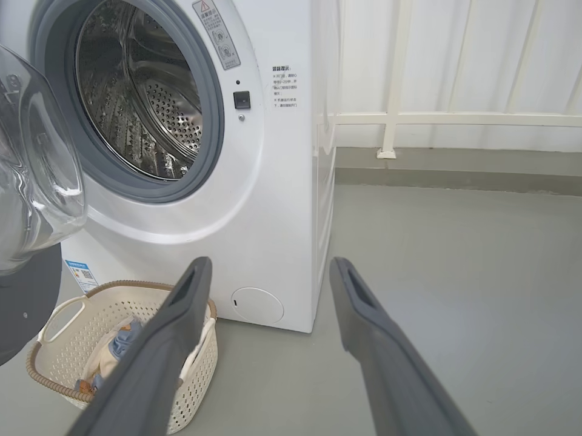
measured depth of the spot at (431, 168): 116.5 centimetres
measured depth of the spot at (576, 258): 79.2 centimetres
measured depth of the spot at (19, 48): 39.1 centimetres
